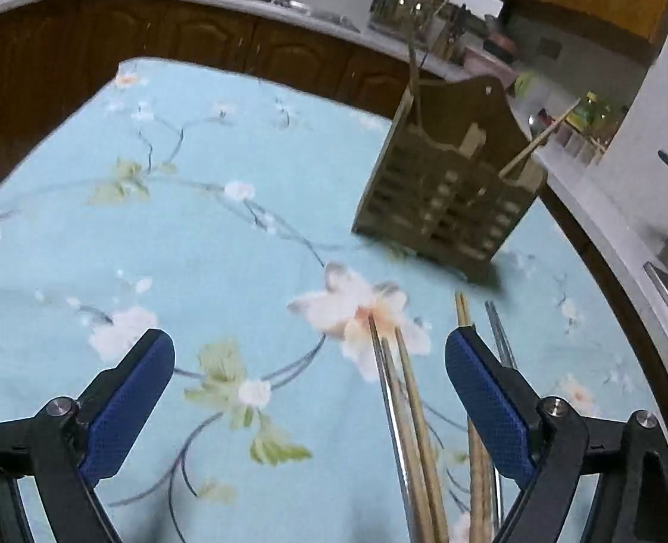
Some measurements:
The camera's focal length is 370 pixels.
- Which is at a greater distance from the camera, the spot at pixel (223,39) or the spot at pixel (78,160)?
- the spot at pixel (223,39)
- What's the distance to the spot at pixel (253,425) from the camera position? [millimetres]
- 191 millimeters
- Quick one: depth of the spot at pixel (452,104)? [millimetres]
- 312 millimeters
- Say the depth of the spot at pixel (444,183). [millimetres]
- 303 millimeters
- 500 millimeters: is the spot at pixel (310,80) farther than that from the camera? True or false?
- true
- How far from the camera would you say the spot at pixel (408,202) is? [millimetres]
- 323 millimeters
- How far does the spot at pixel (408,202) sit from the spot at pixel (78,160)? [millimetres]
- 314 millimeters
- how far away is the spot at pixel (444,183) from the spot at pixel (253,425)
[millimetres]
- 241 millimeters
